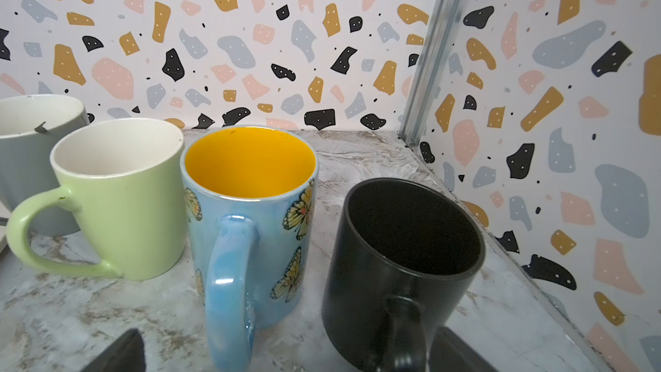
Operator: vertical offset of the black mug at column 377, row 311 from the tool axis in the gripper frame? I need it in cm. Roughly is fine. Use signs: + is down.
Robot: 5
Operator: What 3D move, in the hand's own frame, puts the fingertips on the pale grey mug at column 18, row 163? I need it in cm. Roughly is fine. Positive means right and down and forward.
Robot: [-20, 0, 13]
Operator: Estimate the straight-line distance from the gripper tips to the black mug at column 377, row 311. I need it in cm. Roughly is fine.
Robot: 9
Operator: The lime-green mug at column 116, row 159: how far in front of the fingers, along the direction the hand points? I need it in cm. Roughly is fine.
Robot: 15
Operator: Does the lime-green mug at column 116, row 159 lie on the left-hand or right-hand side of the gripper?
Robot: left
